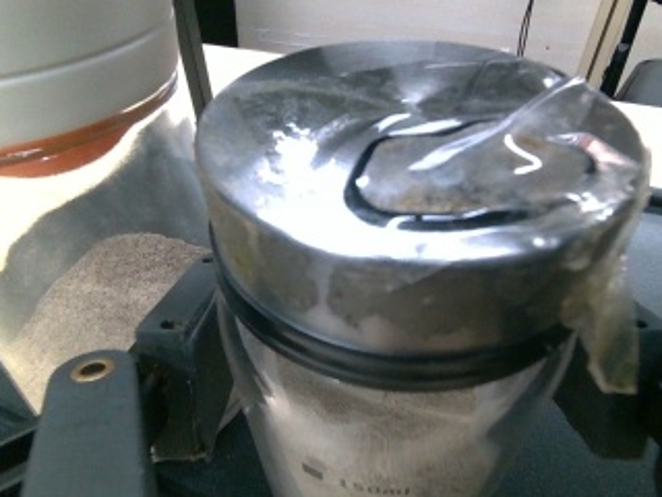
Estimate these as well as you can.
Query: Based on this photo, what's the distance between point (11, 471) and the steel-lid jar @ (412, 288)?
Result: 7 centimeters
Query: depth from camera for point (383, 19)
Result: 151 centimeters
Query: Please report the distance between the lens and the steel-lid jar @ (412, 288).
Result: 5 centimeters
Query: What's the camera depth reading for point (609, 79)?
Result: 88 centimeters
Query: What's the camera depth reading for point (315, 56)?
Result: 8 centimeters
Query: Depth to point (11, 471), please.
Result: 7 centimeters
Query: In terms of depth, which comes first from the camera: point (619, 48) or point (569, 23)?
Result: point (619, 48)
